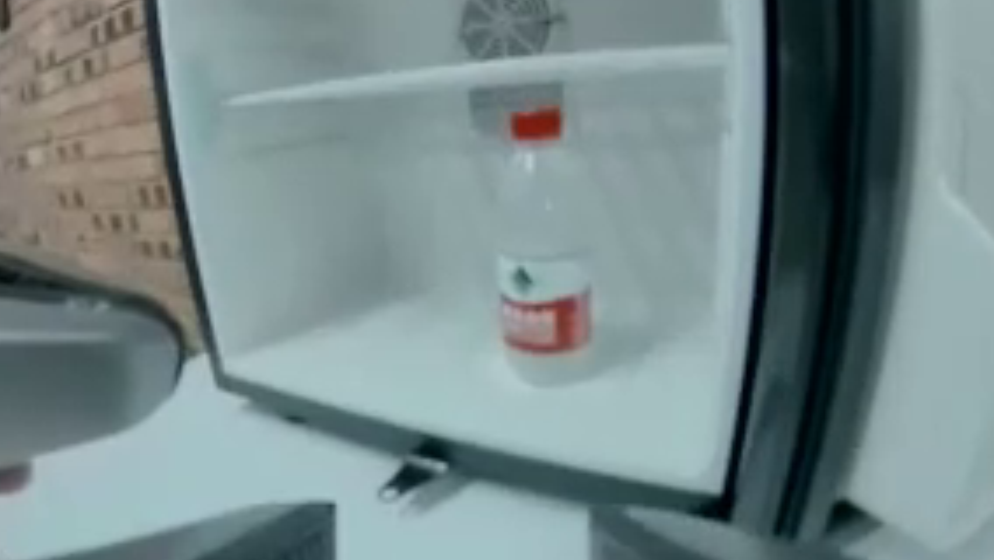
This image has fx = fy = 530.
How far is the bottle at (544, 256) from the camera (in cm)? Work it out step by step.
Real span ≈ 17.4 cm
Endpoints: (544, 110), (544, 383)
Span in pixels = 383 - 110 = 273 px
Depth = focal length * real span / span in pixels = 530 * 17.4 / 273 = 33.8 cm
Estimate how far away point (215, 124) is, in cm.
38.4
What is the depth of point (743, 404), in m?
0.230
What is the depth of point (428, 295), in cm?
52.1
